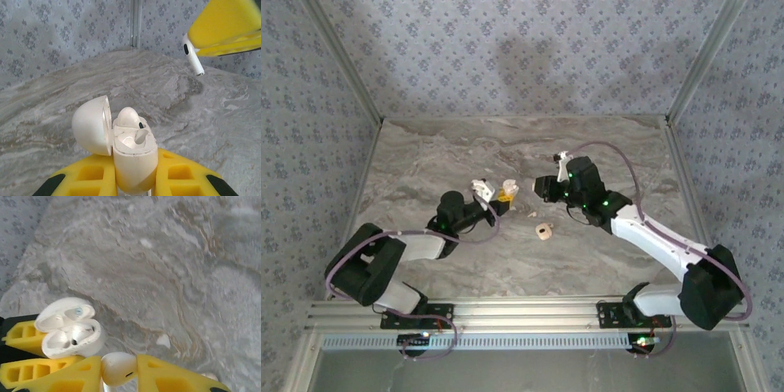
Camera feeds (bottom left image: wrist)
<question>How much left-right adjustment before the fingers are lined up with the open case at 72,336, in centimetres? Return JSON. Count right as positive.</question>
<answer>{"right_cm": -3.4}</answer>
